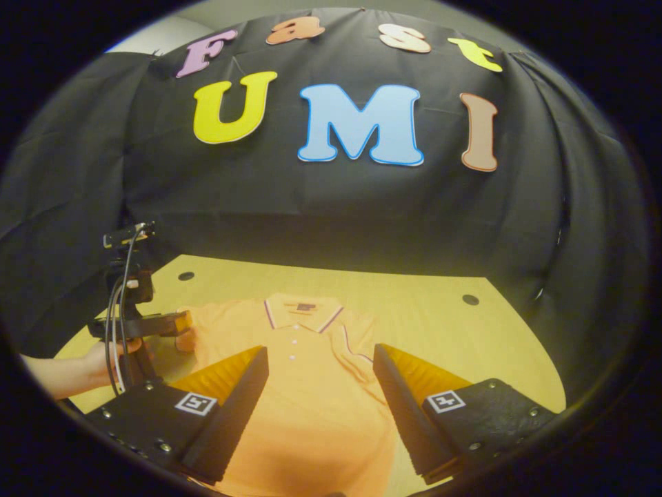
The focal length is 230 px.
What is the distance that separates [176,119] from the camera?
51.9cm

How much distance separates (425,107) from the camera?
1.570ft

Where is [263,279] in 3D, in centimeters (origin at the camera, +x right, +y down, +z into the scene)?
(-18.0, 9.5, 56.8)

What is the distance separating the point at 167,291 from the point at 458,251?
86.9cm

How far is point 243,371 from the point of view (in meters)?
0.104

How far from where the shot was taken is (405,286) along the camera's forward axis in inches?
22.27

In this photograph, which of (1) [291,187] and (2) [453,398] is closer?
(2) [453,398]

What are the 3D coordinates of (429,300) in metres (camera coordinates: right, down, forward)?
(0.251, 0.147, 0.505)

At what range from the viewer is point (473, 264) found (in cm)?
63.6

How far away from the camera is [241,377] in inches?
3.73

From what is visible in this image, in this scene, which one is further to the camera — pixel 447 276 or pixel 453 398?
pixel 447 276

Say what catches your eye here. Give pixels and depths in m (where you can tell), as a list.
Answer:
- shirt (305, 400): 0.255 m
- table (498, 359)

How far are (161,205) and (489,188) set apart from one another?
113.3cm

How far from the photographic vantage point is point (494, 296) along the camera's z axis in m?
0.502

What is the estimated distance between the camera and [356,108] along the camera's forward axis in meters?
0.511

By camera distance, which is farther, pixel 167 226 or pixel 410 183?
pixel 167 226

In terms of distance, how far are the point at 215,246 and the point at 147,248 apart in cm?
37.4

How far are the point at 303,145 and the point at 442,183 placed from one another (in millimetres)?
415
